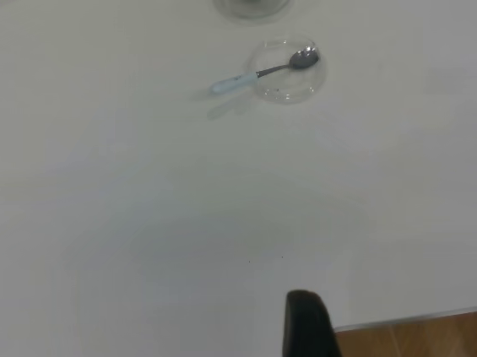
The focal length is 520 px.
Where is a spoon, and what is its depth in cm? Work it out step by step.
Pixel: (305, 58)
Edges: (216, 93), (318, 53)
Size in the image = √((318 − 216)² + (93 − 53)²) = 110 px
Physical size ≈ 12.6 cm
Distance from the camera = focal length × physical size ÷ size in the image = 520 × 12.6 ÷ 110 = 59.6 cm
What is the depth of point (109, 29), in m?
0.620
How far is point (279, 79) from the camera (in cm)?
57.7
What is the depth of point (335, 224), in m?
0.496
